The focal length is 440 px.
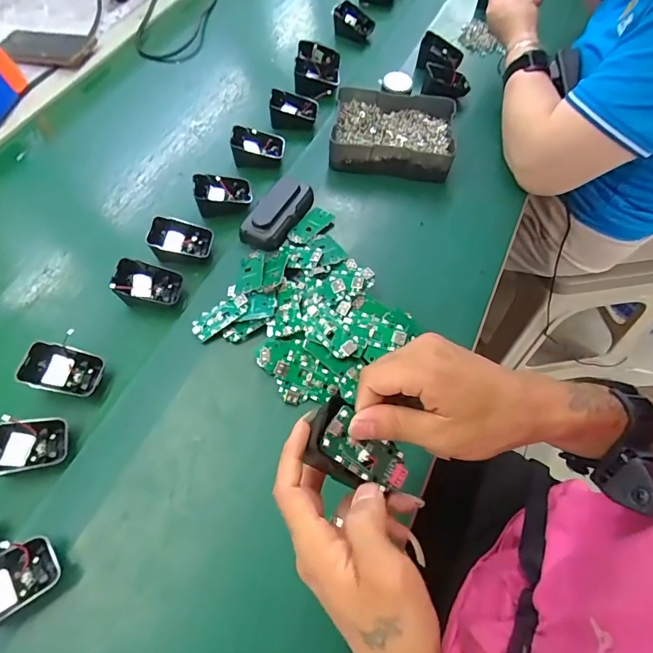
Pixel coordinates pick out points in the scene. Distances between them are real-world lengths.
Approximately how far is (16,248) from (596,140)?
0.899m

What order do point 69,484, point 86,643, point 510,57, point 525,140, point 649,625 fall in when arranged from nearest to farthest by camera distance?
point 649,625 → point 86,643 → point 69,484 → point 525,140 → point 510,57

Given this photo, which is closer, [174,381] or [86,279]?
[174,381]

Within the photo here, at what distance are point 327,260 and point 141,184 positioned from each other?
0.295 meters

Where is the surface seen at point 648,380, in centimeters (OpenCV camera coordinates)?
(90.6, 15.1, 124.9)

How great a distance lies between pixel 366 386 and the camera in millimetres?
279

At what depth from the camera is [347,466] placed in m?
0.280

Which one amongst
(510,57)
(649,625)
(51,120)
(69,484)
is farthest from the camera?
(51,120)

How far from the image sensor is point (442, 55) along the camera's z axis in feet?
2.238

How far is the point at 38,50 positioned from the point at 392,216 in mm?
733

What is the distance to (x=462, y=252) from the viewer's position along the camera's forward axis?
54.4 cm

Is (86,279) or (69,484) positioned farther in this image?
(86,279)

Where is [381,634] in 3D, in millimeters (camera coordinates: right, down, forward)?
(27, 154, 223)

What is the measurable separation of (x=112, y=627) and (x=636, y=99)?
27.67 inches

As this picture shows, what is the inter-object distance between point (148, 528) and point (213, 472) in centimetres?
6.8

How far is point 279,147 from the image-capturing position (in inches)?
23.66

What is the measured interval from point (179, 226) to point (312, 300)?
0.189m

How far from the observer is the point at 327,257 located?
491 millimetres

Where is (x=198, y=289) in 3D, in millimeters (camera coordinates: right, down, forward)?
(-146, -42, 503)

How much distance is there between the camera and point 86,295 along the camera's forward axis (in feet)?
2.855

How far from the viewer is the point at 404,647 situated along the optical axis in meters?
0.221

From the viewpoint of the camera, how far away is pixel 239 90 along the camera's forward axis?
0.689 metres

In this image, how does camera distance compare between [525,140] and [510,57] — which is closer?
[525,140]
